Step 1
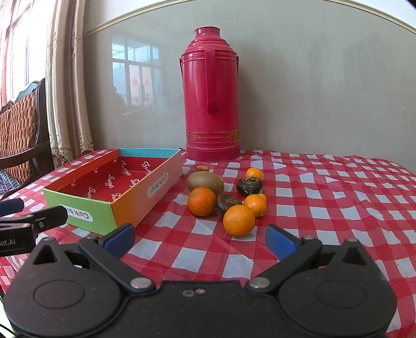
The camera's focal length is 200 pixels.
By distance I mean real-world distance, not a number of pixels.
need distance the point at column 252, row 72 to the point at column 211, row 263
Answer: 21.6 inches or so.
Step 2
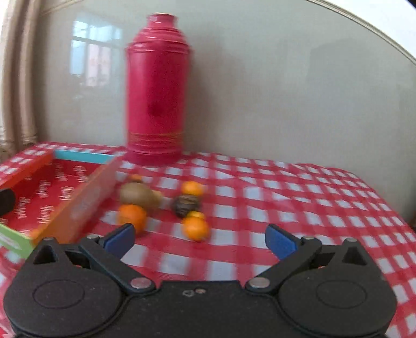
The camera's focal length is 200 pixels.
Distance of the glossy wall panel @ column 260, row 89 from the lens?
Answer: Roughly 20.4 inches from the viewpoint.
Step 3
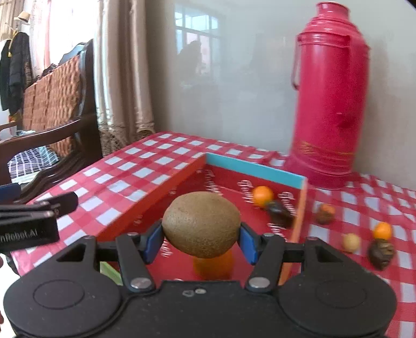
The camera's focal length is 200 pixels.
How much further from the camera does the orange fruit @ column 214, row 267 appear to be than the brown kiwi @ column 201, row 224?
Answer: Approximately 2.7 inches.
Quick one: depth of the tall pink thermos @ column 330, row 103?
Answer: I'd say 11.0 inches.
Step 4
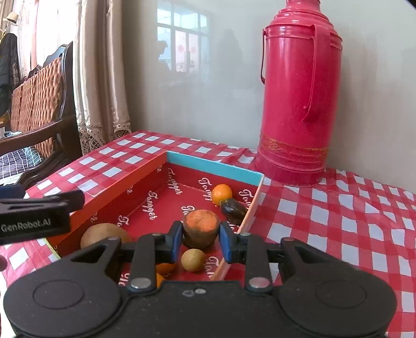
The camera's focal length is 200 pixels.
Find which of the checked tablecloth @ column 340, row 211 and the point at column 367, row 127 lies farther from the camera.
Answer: The point at column 367, row 127 sits farther back.
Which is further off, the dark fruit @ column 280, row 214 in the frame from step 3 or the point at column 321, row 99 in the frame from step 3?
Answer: The point at column 321, row 99 in the frame from step 3 is the farther one.
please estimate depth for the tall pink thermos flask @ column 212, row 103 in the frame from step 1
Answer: About 17.4 inches.
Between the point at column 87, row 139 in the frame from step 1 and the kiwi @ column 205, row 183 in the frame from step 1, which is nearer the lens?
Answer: The kiwi @ column 205, row 183 in the frame from step 1 is in front.
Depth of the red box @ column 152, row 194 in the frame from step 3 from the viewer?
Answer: The red box @ column 152, row 194 in the frame from step 3 sits about 9.3 inches away.
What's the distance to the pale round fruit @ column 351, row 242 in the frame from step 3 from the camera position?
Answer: It's 7.8 inches away.
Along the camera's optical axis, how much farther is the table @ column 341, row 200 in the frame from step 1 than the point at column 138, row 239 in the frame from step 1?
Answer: I'd say 2.4 inches.
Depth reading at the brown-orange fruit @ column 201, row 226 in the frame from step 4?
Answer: 5.0 inches, roughly.
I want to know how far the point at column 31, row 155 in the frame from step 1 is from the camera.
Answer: 24.1 inches, roughly.
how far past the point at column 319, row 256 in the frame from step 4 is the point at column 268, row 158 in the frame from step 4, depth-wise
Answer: Just about 11.8 inches.
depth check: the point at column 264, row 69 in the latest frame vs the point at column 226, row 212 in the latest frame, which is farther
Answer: The point at column 264, row 69 in the latest frame is more distant.
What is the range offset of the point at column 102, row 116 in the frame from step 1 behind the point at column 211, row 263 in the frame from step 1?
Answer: My estimate is 21.3 inches.
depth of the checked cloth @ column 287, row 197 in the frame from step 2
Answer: It's 14.8 inches away.
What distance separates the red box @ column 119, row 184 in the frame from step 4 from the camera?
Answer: I'd estimate 9.8 inches.
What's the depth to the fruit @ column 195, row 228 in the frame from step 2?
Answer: The depth is 9.7 inches.
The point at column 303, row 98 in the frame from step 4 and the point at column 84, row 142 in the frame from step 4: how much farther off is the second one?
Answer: Looks like 13.3 inches.
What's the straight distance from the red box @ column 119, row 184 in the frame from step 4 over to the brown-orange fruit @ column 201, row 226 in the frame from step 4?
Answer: It comes to 6.7 inches.
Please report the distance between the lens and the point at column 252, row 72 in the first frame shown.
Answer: Depth: 21.7 inches.
